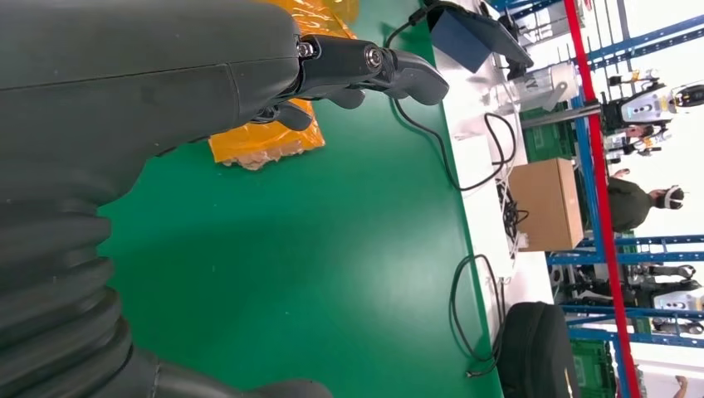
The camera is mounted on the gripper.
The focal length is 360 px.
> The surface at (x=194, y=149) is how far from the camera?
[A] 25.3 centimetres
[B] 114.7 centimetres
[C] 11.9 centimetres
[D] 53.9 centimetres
[A]
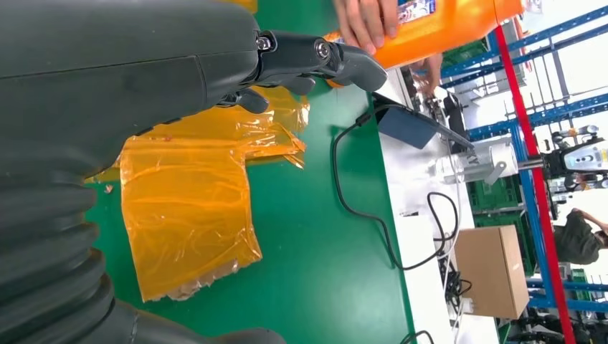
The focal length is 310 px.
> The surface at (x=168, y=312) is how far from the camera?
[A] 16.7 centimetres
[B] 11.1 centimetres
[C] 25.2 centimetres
[C]
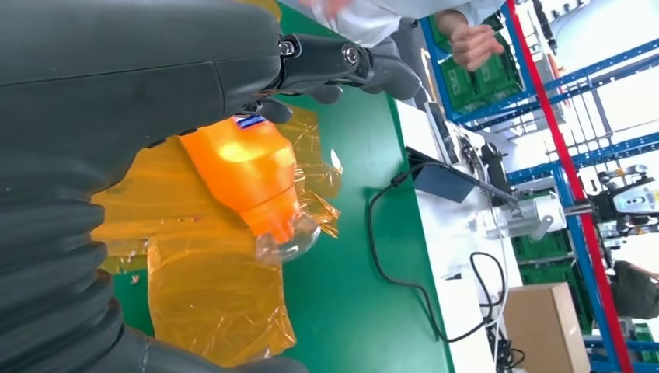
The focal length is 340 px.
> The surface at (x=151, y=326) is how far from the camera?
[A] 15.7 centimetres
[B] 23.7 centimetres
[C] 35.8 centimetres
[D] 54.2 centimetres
[B]
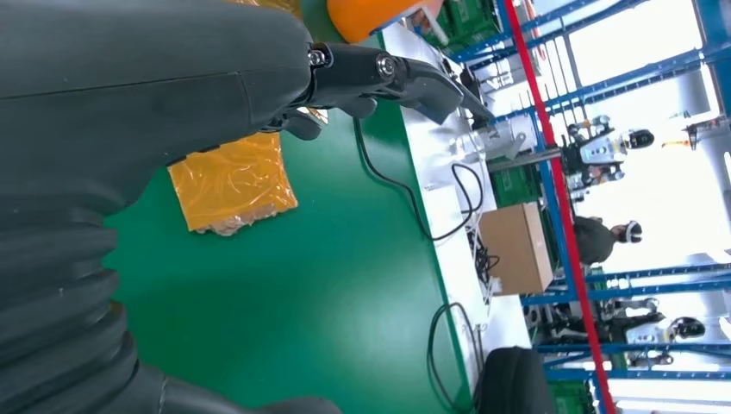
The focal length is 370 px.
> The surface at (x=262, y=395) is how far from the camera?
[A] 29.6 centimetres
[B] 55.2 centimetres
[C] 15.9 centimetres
[A]
